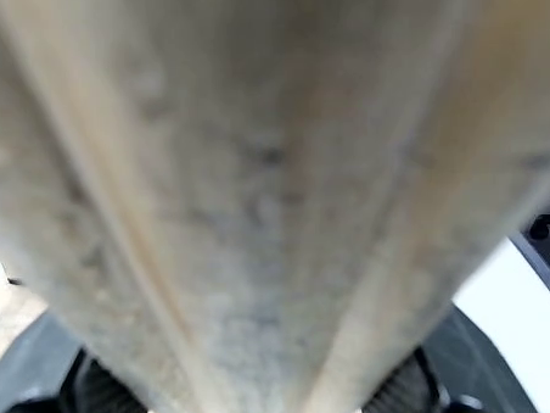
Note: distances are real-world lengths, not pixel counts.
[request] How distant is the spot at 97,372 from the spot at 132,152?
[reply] 4.0 cm
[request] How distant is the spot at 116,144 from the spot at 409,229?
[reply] 3.6 cm
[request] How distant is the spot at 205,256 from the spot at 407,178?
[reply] 2.6 cm
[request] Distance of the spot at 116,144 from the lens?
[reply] 4.0 cm
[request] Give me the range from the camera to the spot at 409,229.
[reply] 4.6 cm
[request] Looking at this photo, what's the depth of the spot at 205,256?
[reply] 4.7 cm
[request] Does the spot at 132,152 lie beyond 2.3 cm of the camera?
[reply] Yes
